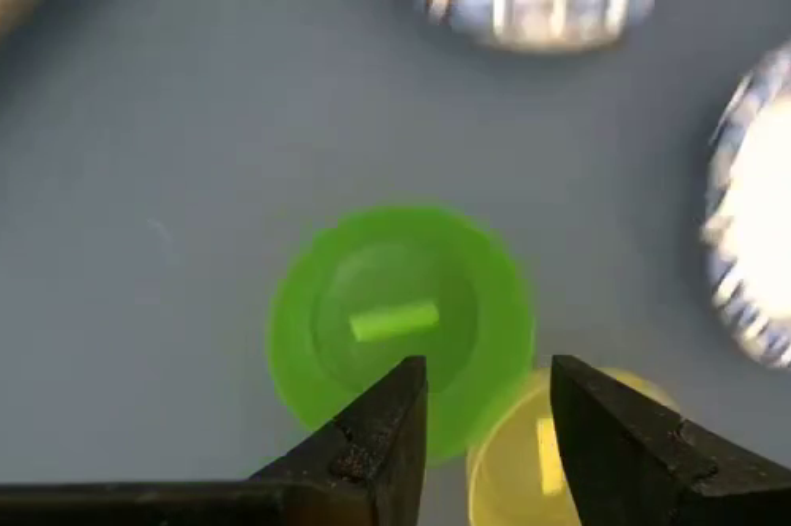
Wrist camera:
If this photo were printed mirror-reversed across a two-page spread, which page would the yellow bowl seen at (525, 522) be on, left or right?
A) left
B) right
A)
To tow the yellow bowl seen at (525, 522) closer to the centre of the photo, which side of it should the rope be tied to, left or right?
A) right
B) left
B)
